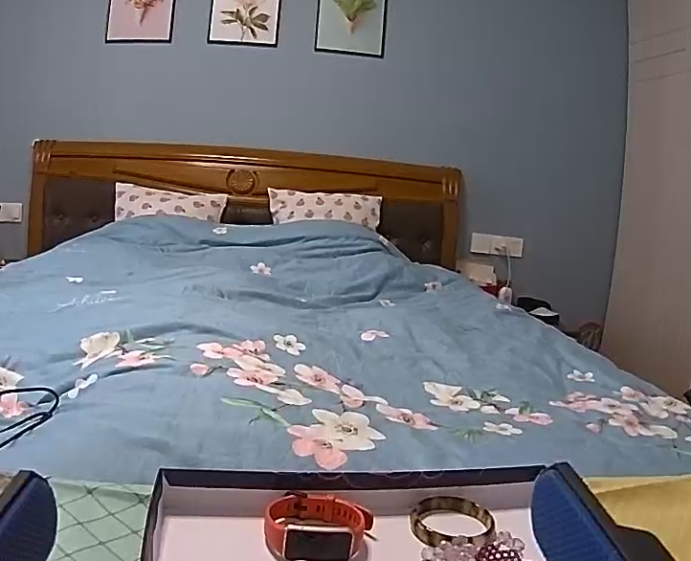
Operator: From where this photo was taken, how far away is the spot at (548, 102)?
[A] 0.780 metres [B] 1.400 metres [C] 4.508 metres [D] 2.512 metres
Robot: D
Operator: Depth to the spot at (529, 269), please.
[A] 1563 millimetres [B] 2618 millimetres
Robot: B
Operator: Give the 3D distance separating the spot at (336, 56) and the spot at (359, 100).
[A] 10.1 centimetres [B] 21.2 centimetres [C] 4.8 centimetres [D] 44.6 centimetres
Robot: B
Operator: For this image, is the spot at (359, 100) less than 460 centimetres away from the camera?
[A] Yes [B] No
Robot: A
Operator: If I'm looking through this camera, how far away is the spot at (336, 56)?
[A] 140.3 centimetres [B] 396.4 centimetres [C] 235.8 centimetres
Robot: C
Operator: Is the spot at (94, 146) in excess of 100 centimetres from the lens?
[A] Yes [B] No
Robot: A
